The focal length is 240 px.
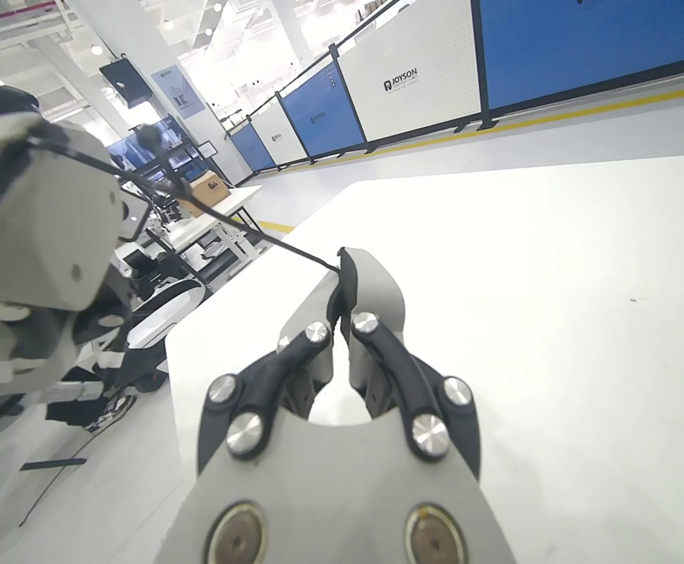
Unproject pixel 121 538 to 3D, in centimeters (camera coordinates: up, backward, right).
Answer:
(-112.0, -95.1, -96.9)

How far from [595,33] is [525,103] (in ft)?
1.584

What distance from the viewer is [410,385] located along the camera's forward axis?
67mm

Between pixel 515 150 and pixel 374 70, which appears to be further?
pixel 374 70

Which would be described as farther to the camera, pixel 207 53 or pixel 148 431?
pixel 207 53

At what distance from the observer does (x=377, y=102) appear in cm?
254.1

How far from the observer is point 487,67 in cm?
184.3

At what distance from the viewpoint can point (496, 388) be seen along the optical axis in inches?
7.33

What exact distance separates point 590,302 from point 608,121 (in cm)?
201.0

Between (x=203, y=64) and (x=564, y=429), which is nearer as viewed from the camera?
(x=564, y=429)

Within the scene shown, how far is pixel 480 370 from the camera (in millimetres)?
200

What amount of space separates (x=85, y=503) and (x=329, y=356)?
2.055 m

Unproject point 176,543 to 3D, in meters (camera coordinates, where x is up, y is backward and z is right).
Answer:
(-0.051, -0.043, -0.033)

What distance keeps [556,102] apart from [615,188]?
224.2cm

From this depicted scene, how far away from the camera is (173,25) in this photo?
3532 millimetres

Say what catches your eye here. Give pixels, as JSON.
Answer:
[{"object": "thin black zip tie", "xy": [241, 227]}]

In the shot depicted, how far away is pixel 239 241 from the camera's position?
1868mm

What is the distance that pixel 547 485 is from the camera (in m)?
0.141
